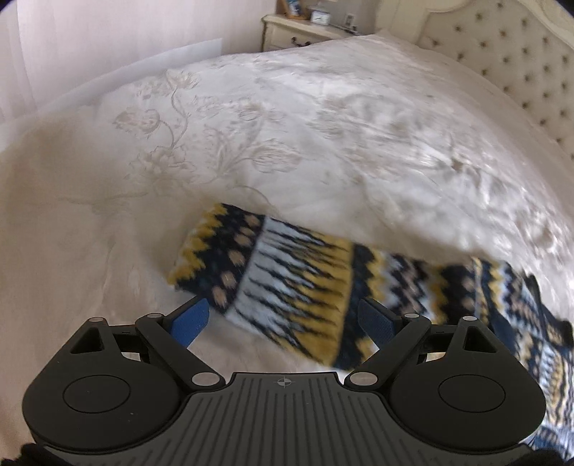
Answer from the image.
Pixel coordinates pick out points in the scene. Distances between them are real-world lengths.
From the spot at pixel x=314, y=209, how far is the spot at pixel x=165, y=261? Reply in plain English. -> As the crow flies, the spot at pixel x=314, y=209 to the spot at pixel x=165, y=261 is 0.147 metres.
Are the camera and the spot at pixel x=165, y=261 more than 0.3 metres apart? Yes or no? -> No
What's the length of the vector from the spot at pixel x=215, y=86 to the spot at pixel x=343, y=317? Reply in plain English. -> The spot at pixel x=215, y=86 and the spot at pixel x=343, y=317 sit about 0.333 metres from each other.
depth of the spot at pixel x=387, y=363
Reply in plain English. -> From where the picture was taken, the spot at pixel x=387, y=363 is about 0.066 metres away.
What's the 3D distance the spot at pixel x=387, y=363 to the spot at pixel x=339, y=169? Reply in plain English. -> A string stretched from the spot at pixel x=387, y=363 to the spot at pixel x=339, y=169 would measure 0.267 metres.
